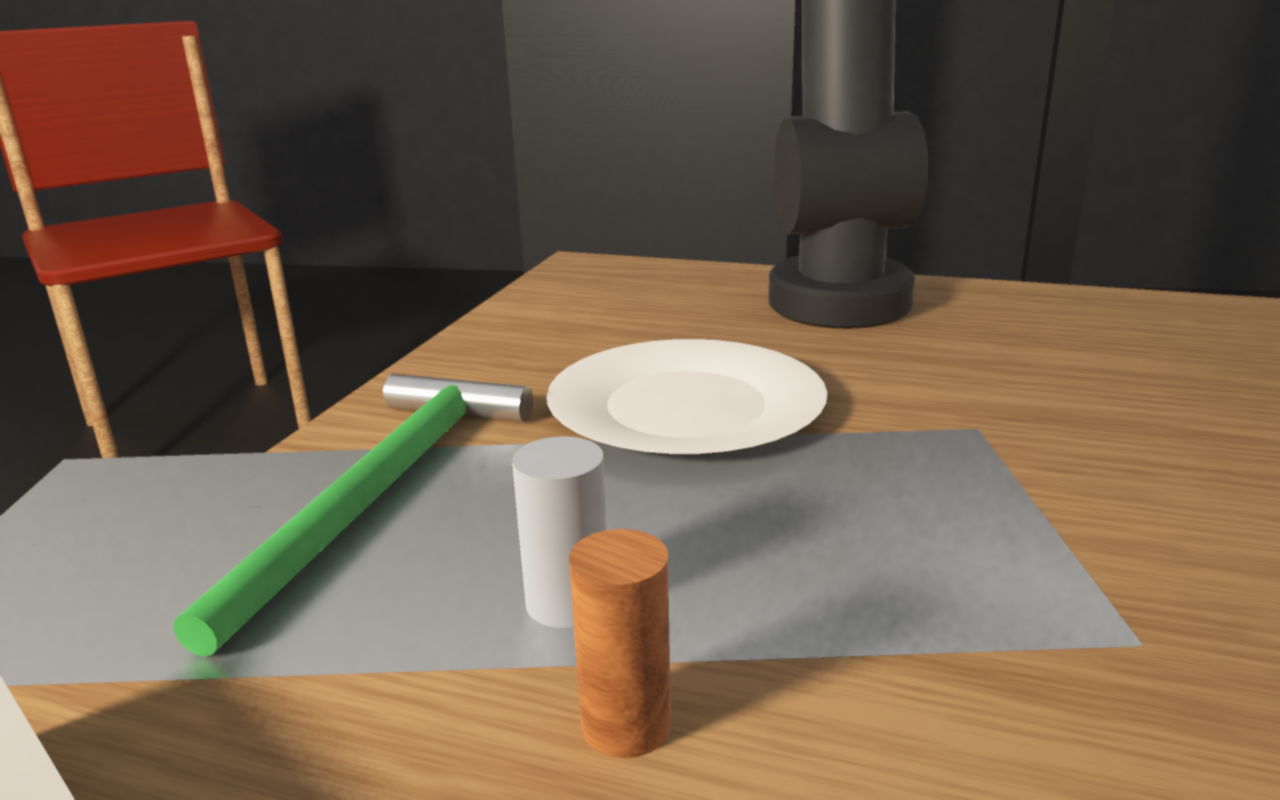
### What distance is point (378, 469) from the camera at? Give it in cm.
roughly 60.4 centimeters

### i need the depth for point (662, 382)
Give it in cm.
roughly 75.9 centimeters

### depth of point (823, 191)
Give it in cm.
roughly 82.7 centimeters

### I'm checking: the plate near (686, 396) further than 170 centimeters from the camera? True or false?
false

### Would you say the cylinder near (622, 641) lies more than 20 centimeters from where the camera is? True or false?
true

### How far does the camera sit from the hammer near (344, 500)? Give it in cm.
roughly 57.0 centimeters

